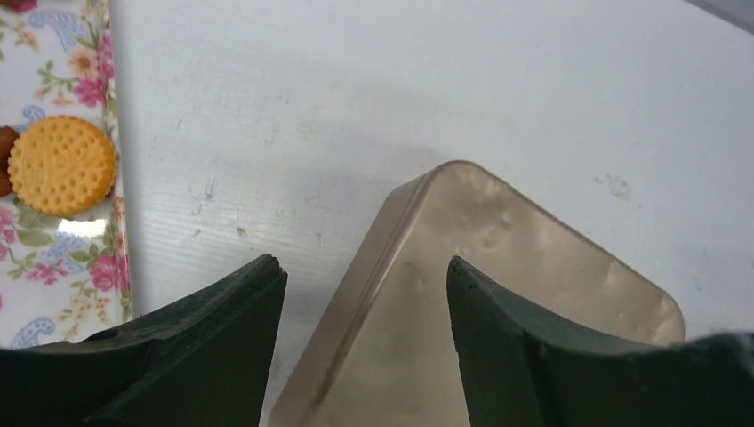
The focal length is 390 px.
do i go right to grab the orange cookie @ (64, 156)? Return a boolean. Answer: False
What's the along-axis gap between the gripper tips and the orange cookie @ (64, 156)? Answer: 0.055 m
